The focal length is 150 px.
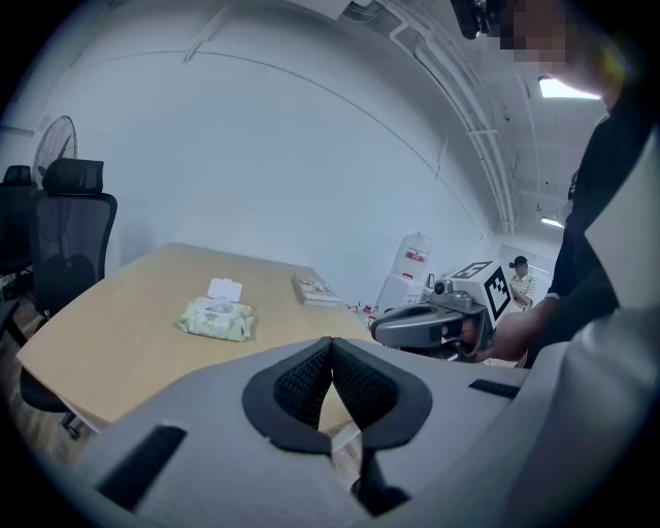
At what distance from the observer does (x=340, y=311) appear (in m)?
0.68

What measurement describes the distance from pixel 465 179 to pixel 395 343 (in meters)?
2.99

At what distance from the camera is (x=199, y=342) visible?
28.3 cm

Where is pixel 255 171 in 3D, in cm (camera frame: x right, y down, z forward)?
(-48.2, -58.1, 87.0)

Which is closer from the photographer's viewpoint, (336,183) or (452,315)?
(452,315)

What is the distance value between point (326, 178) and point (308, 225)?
14.66 inches

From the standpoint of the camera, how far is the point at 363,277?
1.48 m

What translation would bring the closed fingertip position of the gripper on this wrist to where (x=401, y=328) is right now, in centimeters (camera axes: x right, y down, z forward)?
(7.0, 2.0, 4.4)

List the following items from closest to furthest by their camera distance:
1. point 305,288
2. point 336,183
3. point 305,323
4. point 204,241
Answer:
point 305,323 → point 305,288 → point 204,241 → point 336,183

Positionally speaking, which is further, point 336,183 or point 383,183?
point 383,183

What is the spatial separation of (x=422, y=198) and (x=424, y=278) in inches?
42.37

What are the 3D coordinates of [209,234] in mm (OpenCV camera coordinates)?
(-780, -175, 861)

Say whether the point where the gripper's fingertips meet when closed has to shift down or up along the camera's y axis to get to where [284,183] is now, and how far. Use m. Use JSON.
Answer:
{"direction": "up", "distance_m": 0.585}

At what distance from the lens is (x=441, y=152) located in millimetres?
1467

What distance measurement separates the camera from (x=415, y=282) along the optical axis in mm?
1456

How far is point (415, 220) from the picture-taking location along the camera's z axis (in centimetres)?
155.6

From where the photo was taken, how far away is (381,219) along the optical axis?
137.1 centimetres

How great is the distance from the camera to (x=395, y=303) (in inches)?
57.90

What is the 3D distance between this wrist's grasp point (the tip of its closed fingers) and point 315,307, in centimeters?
55.4

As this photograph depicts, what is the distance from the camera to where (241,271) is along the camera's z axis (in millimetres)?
743

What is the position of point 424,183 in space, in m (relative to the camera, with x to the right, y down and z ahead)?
(1.051, -0.874, 1.473)

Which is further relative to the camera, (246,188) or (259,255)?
(259,255)

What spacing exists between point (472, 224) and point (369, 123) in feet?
8.62

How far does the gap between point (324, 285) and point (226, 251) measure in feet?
2.29

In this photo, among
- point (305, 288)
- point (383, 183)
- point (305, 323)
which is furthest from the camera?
point (383, 183)

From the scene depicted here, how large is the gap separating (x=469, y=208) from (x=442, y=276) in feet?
4.25

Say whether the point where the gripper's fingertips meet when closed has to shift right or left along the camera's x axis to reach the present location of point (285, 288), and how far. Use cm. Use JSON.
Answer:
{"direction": "left", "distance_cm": 22.6}
